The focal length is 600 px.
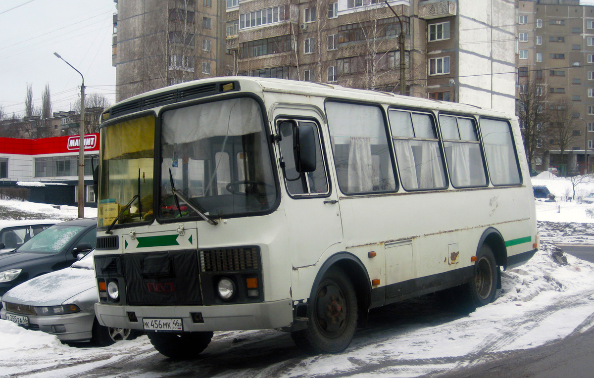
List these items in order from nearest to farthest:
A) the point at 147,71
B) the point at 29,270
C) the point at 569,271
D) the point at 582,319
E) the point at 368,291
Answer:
1. the point at 368,291
2. the point at 582,319
3. the point at 29,270
4. the point at 569,271
5. the point at 147,71

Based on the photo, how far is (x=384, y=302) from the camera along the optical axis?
271 inches

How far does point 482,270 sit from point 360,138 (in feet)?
11.6

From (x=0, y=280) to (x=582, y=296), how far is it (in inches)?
361

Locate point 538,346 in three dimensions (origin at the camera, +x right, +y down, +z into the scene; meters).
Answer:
(2.63, 1.71, 6.57)

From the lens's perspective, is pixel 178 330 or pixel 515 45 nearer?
pixel 178 330

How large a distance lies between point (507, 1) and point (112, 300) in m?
55.2

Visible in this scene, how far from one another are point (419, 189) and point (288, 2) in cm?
4256

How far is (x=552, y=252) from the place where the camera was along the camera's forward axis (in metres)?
13.0

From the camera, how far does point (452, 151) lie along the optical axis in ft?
28.4

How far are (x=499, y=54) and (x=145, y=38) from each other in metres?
29.9

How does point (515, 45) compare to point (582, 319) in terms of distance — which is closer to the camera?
point (582, 319)

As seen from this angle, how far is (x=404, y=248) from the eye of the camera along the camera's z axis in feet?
23.8

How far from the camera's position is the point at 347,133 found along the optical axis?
6742 millimetres

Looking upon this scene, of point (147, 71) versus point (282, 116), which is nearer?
point (282, 116)

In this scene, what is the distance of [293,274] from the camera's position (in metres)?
5.55

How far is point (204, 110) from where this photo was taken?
227 inches

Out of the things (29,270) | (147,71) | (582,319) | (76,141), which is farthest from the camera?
(76,141)

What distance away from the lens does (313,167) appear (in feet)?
18.1

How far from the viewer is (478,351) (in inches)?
249

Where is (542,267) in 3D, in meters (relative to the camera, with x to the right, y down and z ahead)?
(4.73, 1.51, 11.62)

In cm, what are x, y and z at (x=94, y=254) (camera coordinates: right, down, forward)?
(-216, 69, 643)

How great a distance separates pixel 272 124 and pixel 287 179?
1.73 ft
